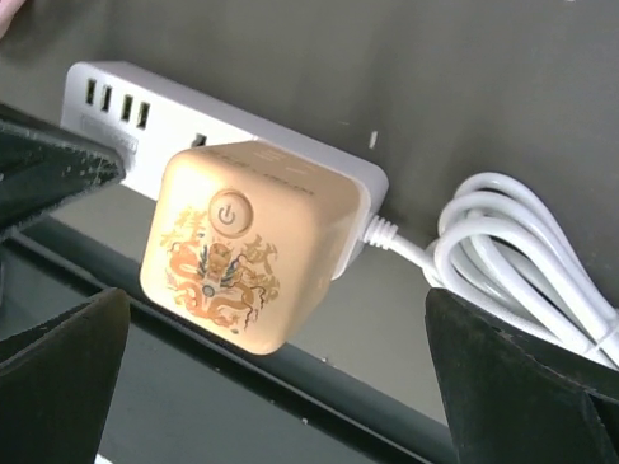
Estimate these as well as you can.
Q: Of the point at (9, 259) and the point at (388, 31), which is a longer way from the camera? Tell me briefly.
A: Farther: the point at (9, 259)
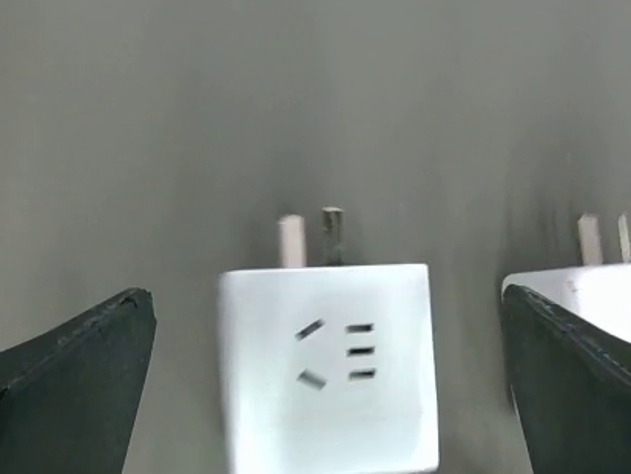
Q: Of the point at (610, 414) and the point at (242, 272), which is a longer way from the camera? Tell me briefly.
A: Farther: the point at (242, 272)
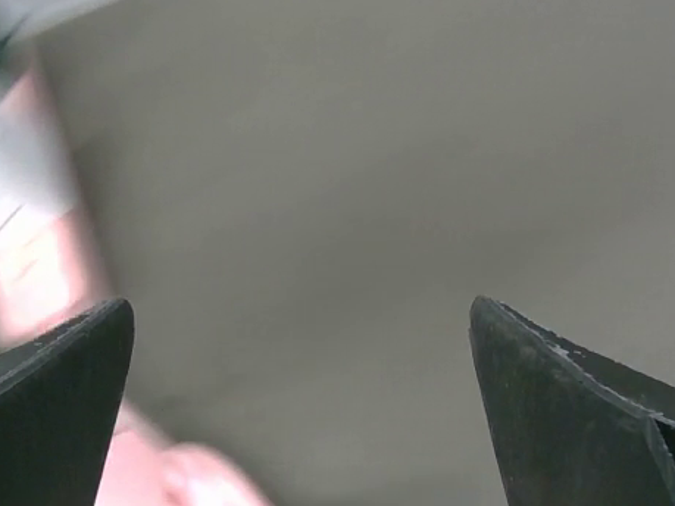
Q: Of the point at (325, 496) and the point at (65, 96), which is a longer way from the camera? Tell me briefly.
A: Farther: the point at (65, 96)
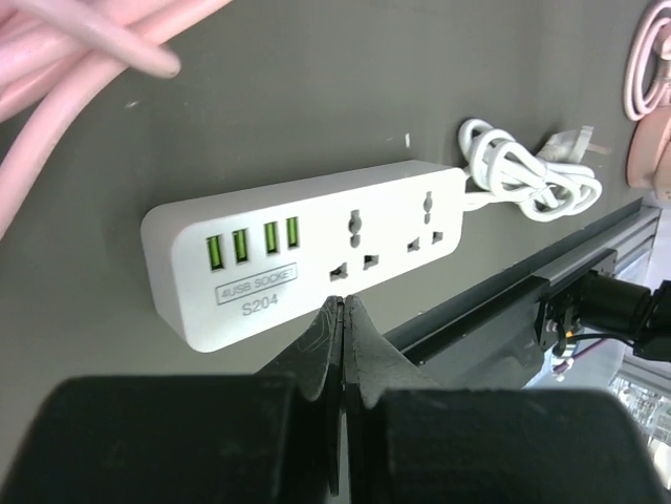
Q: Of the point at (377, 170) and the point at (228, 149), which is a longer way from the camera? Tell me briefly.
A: Farther: the point at (377, 170)
